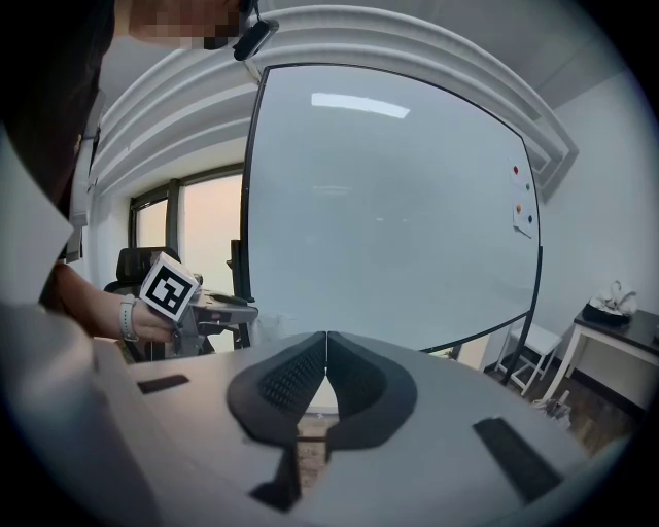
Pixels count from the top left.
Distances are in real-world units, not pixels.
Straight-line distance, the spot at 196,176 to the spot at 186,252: 72 cm.
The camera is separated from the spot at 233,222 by 114 cm.
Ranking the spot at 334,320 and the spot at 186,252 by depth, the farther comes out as the spot at 186,252.
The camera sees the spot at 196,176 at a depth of 105 cm.
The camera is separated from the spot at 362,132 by 32 cm.
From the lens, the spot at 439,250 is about 36 cm away.
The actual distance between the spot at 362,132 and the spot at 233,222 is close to 121 cm.
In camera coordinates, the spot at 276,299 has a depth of 34 cm.
